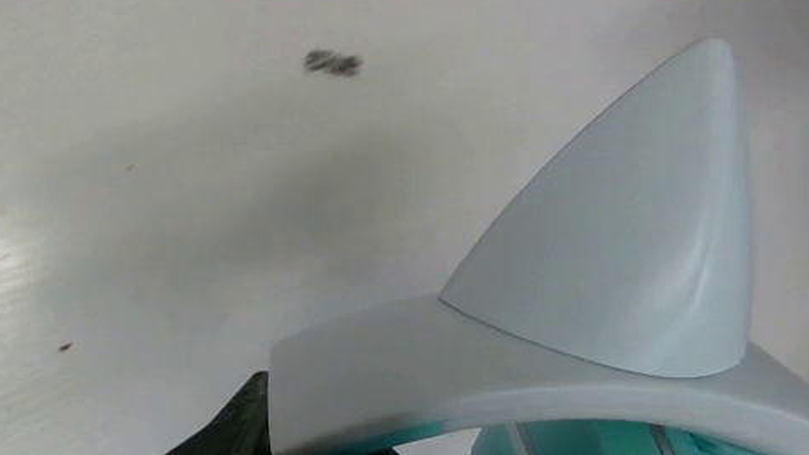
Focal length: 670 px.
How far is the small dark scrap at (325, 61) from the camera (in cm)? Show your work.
Real span ≈ 3.0 cm
Endpoints: (304, 59), (359, 66)
Span in the image = √((359 - 304)² + (66 - 59)²) = 55 px
Distance from the camera = focal length × real span / span in the image = 670 × 3.0 / 55 = 36.5 cm
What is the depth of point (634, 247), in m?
0.090
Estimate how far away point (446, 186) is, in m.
0.372
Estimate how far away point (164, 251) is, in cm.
31.9
